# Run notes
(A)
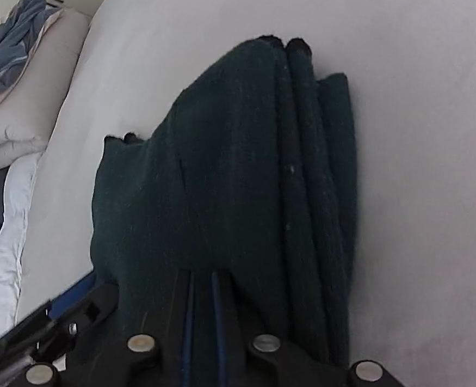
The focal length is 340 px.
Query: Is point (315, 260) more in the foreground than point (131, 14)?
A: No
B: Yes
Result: B
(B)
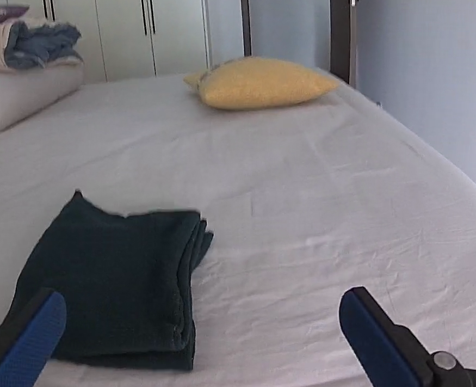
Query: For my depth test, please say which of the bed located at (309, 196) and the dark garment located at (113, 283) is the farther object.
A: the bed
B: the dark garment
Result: A
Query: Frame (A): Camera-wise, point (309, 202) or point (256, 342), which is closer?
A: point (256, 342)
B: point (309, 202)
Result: A
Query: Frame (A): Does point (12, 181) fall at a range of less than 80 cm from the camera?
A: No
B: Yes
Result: A
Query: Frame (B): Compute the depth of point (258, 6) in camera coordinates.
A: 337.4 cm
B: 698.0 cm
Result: A
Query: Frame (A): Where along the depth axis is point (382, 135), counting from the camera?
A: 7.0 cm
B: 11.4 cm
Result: B
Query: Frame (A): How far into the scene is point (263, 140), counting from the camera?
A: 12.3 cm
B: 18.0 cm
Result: A
